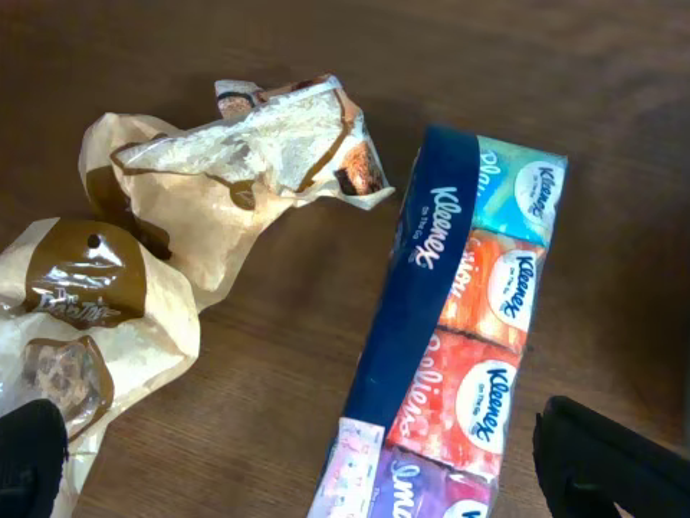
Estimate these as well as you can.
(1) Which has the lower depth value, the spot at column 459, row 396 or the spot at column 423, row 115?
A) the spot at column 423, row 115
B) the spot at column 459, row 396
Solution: B
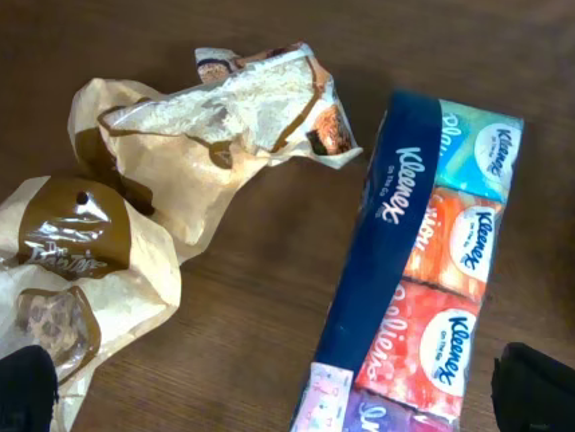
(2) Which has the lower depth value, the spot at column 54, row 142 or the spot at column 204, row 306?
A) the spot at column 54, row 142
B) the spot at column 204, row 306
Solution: B
